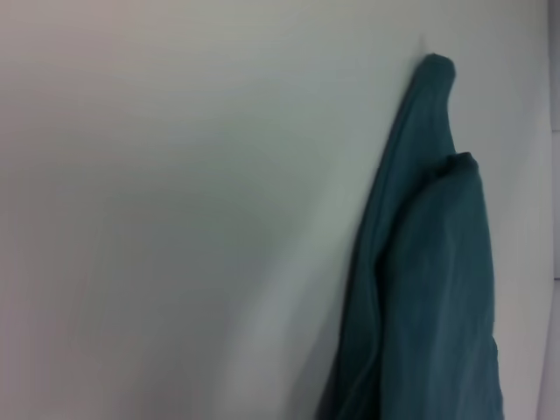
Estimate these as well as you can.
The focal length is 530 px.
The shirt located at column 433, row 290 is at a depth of 8.6 in.
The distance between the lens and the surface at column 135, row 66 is 4.4 in.
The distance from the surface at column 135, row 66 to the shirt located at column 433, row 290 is 6.1 in.
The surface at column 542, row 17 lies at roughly 30.0 in from the camera.
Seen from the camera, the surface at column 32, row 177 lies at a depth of 3.7 in.
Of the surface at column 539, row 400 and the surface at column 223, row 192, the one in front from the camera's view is the surface at column 223, row 192.
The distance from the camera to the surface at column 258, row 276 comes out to 6.2 in.
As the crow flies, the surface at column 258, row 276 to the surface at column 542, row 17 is 30.6 in.
